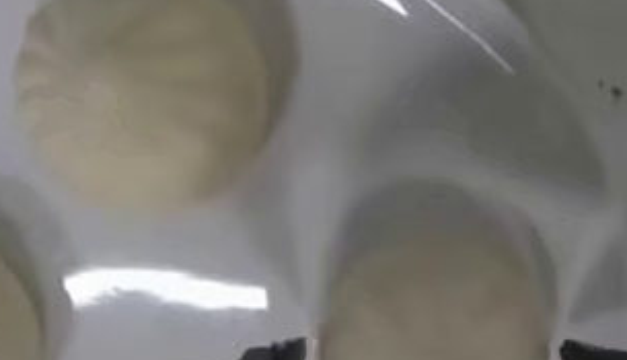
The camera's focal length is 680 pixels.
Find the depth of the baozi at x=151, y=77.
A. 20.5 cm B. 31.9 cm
A
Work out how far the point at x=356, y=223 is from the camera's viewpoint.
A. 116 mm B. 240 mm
B
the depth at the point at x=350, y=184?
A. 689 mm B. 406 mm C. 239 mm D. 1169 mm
C
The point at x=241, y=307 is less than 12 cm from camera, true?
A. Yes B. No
B
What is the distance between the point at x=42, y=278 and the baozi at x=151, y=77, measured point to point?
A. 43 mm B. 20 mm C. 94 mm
C
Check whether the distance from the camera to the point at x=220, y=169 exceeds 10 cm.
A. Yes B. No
A
